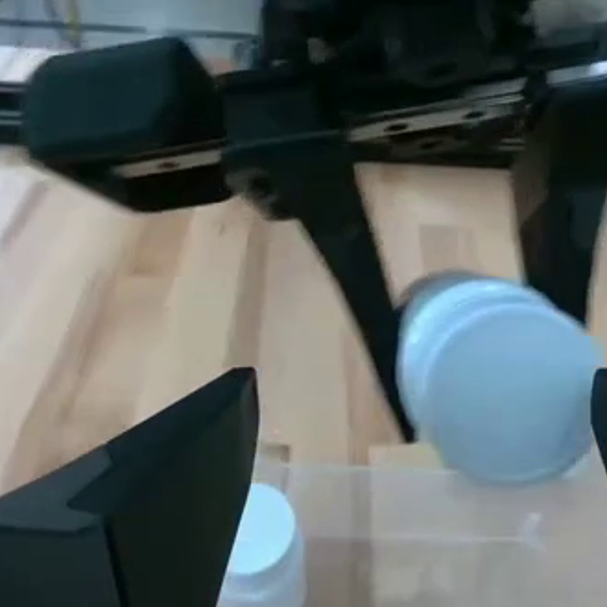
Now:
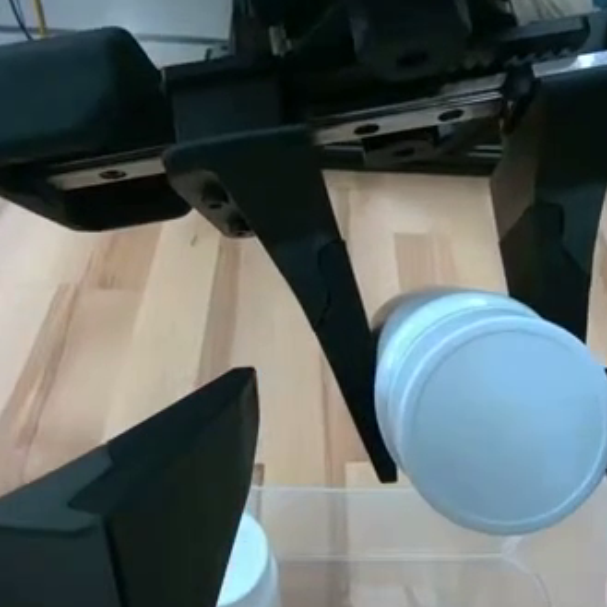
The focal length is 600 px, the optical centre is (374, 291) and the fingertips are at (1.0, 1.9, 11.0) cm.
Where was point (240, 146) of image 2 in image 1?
[287, 148]
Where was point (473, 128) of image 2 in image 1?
[495, 126]
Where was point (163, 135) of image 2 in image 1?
[216, 133]
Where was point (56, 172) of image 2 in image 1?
[121, 162]
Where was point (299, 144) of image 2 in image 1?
[337, 145]
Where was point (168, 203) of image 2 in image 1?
[210, 190]
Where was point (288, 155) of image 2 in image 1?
[328, 157]
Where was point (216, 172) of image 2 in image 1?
[266, 169]
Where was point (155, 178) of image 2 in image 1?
[205, 167]
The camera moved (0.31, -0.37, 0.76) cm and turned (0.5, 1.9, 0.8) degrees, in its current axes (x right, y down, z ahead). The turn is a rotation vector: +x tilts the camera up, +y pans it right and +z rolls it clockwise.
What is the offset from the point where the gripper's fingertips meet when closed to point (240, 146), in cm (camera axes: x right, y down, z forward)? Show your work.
Same point in image 1: (287, 148)
Lens distortion: small
Corrected for the turn = (287, 148) rotated by (-0.5, -1.9, -0.8) degrees = (265, 154)
Disparity in x = 265 - 240 = 25 px
Pixels from centre = 265 - 374 = -109 px
Depth = (focal length · move right - pixels from centre · move ahead) / disparity = (600 · 0.31 - (-109) · 0.76) / 25 = (186 - (-82.84)) / 25 = 268.84 / 25 = 10.8 cm
Right of the camera = (x - centre x) · depth / focal length = (240 - 374) · 10.8 / 600 = -2.4 cm
Down from the camera = (y - centre y) · depth / focal length = (146 - 291) · 10.8 / 600 = -2.6 cm
From the fingertips = (right, down, depth) - fingertips = (-2.4, -2.6, 10.8) - (1.0, 1.9, 11.0) = (-3.4, -4.5, -0.2) cm
Between the fingers? no
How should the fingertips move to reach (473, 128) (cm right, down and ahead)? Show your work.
Same point in image 1: (495, 126)
Lens distortion: small
Corrected for the turn = (495, 126) rotated by (-0.5, -1.9, -0.8) degrees = (472, 131)
Disparity in y = 131 - 128 = 3 px, too small to triangulate
Depth by eye ≈ 14.4 cm
Right of the camera = (x - centre x) · depth / focal length = (473 - 374) · 14.4 / 600 = 2.4 cm
Down from the camera = (y - centre y) · depth / focal length = (128 - 291) · 14.4 / 600 = -3.9 cm
From the fingertips = (right, down, depth) - fingertips = (2.4, -3.9, 14.4) - (1.0, 1.9, 11.0) = (1.4, -5.8, 3.4) cm
Between the fingers? no
